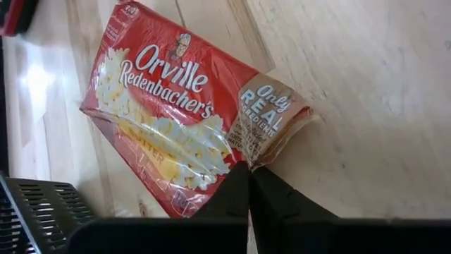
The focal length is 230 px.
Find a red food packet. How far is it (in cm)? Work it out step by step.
Location: (192, 113)
Opposite edges: (144, 184), (219, 50)
Apparent span = √((219 − 144)² + (184 − 50)²) = 154 px
Real span ≈ 8.4 cm
Depth = focal length × real span / apparent span = 230 × 8.4 / 154 = 12.5 cm
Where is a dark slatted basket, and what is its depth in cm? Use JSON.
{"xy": [44, 210], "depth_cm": 16.9}
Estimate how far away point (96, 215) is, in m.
0.198
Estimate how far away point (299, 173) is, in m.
0.108
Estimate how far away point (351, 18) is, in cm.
10.0
